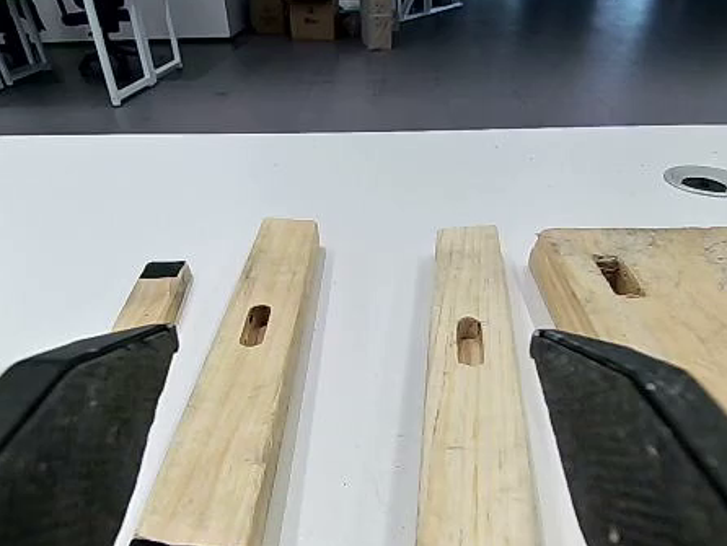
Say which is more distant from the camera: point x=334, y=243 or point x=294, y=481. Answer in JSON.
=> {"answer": "point x=334, y=243"}
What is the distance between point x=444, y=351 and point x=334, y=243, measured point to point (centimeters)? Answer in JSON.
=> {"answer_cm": 14.2}
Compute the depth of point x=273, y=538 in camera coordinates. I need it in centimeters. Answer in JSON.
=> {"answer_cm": 15.6}
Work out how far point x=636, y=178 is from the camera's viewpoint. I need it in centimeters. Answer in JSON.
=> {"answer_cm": 39.5}
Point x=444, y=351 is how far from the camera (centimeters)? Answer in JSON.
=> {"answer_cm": 19.8}
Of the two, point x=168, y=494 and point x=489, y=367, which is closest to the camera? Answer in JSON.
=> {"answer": "point x=168, y=494"}
